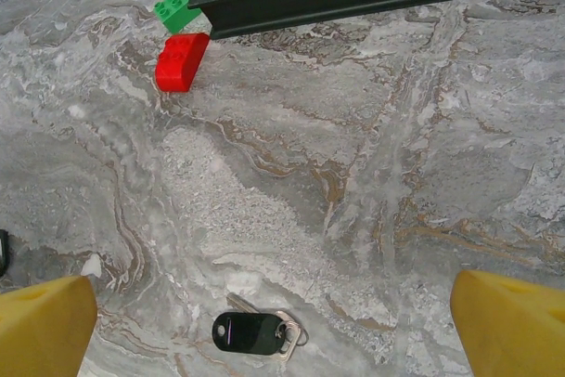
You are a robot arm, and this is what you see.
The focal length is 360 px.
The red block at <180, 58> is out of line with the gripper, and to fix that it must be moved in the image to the right.
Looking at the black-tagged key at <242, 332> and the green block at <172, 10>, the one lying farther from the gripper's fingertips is the green block.
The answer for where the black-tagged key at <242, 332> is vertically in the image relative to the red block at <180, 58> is down.
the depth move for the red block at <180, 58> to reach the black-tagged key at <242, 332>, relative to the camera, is closer
